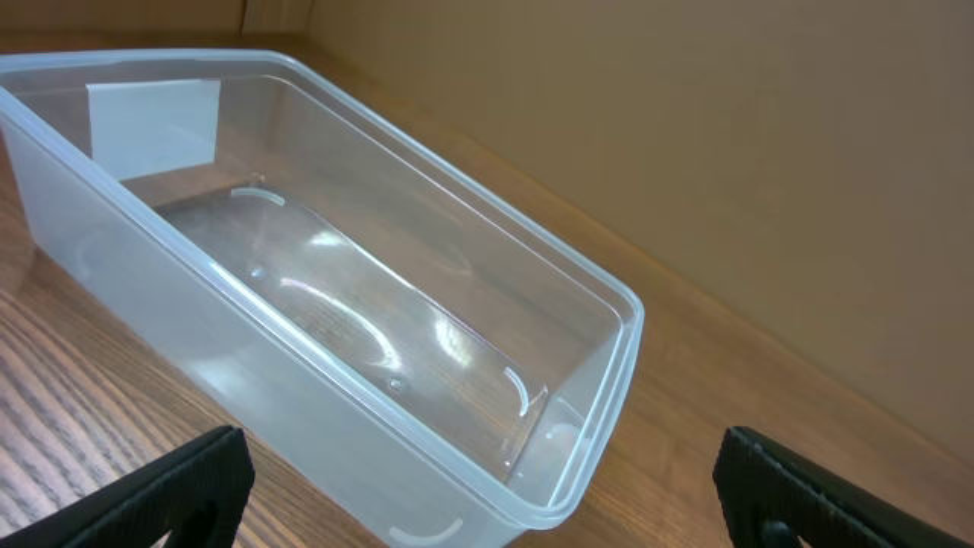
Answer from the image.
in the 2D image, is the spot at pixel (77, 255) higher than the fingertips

Yes.

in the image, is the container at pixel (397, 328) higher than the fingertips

Yes.

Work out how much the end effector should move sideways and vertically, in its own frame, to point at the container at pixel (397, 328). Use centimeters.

Go 6.3 cm left and 11.3 cm down.

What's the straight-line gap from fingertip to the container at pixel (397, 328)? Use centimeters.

The fingertips are 25.8 cm from the container.

